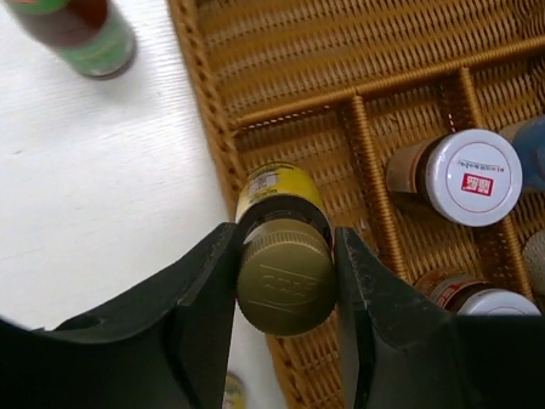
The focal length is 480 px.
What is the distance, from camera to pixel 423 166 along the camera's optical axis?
305 millimetres

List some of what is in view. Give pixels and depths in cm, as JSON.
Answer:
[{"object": "small brown bottle", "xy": [284, 280], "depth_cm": 13.8}, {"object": "wicker tray", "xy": [385, 7], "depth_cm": 37.6}]

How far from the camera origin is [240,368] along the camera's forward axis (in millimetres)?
385

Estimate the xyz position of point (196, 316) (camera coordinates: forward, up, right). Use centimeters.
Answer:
(9.5, -2.2, -1.5)

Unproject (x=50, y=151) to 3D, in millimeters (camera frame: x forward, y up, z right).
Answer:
(364, 40, -165)

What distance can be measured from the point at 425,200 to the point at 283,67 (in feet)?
0.50

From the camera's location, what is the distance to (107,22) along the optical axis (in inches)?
11.18

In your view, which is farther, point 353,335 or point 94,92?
point 94,92

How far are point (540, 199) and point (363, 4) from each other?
0.22 metres

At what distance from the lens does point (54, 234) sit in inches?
14.45

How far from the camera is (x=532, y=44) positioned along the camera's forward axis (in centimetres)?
33.1

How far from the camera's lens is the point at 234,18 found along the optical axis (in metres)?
0.36

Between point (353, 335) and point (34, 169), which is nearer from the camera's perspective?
point (353, 335)

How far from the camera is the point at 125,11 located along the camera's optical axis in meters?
0.36

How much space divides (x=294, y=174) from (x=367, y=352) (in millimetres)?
129

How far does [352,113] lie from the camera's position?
33.5 centimetres

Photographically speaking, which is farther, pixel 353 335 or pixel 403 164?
pixel 403 164

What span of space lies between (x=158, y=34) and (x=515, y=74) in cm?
29.8
